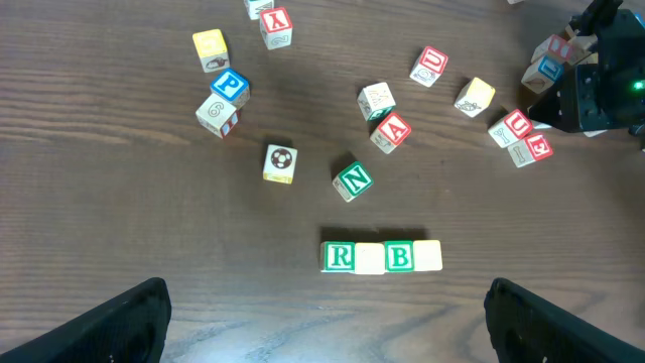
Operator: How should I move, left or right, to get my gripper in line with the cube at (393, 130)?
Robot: Compared with the jaws, the cube at (393, 130) is off to the right.
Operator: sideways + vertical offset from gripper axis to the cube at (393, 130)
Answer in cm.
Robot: The alignment correction needed for the cube at (393, 130) in the gripper's own frame is 7.5 cm right and 3.5 cm down.
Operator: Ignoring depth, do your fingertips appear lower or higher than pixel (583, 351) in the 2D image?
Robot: The fingertips are higher in the 2D image.
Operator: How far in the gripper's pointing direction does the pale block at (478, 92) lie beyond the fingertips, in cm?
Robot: Along where the gripper points, the separation between its tips and the pale block at (478, 92) is 32.5 cm.
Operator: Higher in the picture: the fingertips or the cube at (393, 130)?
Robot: The cube at (393, 130) is higher in the picture.
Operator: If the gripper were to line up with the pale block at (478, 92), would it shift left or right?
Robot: Aligning the TCP with the pale block at (478, 92) requires a shift to the right.
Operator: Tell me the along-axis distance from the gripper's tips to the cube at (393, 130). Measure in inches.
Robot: Along the gripper's pointing direction, the cube at (393, 130) lies ahead of the fingertips by 10.8 in.
